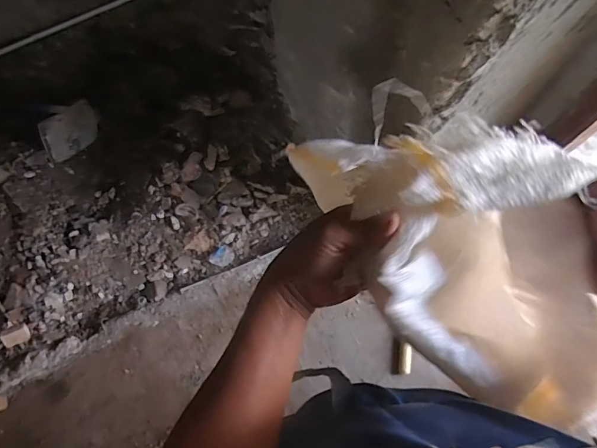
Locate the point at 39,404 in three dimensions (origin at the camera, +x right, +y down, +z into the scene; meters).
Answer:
(-0.753, 0.522, 1.194)

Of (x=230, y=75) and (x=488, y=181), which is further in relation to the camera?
(x=230, y=75)

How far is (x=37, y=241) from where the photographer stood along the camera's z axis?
1289 mm

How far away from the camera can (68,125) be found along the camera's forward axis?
54.21 inches

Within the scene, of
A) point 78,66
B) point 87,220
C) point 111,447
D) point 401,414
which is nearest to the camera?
point 401,414

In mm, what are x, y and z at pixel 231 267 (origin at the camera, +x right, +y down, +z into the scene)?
(-221, 142, 1407)

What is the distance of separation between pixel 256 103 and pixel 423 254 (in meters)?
1.287

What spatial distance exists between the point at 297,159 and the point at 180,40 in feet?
3.914

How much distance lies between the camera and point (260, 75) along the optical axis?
1.560 metres

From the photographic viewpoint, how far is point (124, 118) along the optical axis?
1.555 m

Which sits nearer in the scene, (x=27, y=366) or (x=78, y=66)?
(x=27, y=366)

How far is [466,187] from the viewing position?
337mm

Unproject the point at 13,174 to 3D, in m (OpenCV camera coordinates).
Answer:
(-0.904, -0.158, 1.297)

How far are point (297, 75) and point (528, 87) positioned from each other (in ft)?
2.228

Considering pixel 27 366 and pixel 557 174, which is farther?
pixel 27 366

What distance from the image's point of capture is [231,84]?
62.58 inches

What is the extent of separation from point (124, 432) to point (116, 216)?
0.655 meters

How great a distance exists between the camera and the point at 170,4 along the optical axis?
5.430ft

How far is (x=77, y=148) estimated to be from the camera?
1451mm

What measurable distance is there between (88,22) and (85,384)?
1.316 m

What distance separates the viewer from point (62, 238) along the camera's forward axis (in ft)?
4.337

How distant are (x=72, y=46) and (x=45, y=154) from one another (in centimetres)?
46.6

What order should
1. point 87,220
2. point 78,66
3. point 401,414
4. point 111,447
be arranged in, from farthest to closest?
point 78,66, point 87,220, point 111,447, point 401,414
